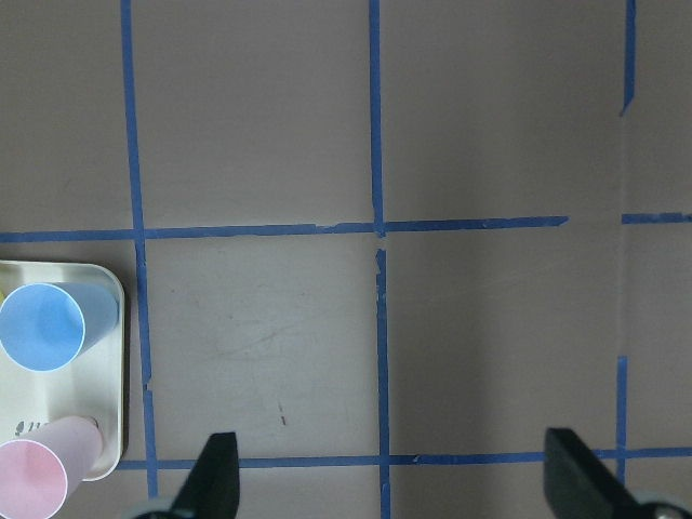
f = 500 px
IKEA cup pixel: [49, 325]
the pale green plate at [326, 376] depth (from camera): Not visible.
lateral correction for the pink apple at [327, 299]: Pink apple not found.
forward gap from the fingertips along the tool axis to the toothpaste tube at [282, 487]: Can't see any toothpaste tube.
